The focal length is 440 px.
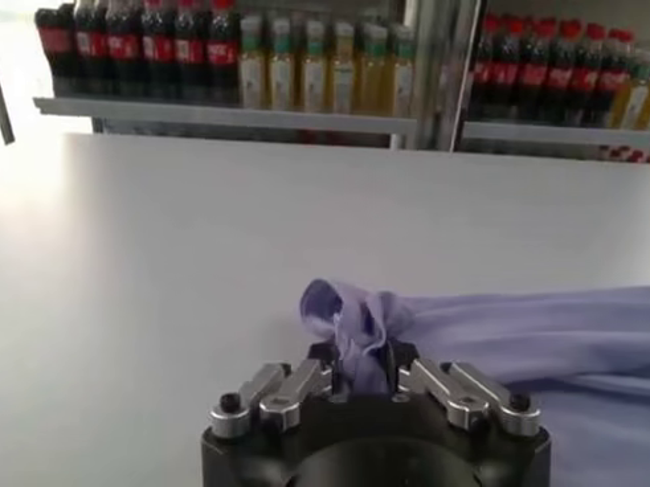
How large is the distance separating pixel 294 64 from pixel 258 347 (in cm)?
92.4

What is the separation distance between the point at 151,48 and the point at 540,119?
0.978 metres

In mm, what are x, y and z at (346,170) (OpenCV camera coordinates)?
(25, -84, 502)

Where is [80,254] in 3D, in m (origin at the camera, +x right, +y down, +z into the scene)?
(-0.177, 0.008, 0.318)

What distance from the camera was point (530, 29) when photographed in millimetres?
1057

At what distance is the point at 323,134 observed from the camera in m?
1.266

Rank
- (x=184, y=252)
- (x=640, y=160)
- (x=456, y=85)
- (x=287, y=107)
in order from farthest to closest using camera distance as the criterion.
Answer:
(x=640, y=160) → (x=287, y=107) → (x=456, y=85) → (x=184, y=252)

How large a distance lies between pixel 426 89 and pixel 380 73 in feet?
0.392

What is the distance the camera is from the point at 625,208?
0.465 meters

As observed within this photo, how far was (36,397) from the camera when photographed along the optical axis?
8.23 inches

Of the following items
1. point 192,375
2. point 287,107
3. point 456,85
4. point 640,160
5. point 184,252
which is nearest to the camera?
point 192,375

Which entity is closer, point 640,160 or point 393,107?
point 393,107

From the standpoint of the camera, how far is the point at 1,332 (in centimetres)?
24.5

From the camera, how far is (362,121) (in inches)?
42.07

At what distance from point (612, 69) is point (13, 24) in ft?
5.937

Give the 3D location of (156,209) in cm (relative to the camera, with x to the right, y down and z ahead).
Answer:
(-14.8, -3.0, 38.6)

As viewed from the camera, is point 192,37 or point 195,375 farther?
point 192,37

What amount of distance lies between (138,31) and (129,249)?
847 mm

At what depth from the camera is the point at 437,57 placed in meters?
0.982

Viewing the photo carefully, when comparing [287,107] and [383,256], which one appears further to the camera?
[287,107]

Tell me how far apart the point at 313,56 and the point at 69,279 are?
2.875 ft

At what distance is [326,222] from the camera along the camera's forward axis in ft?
1.270

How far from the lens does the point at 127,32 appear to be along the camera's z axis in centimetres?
96.5
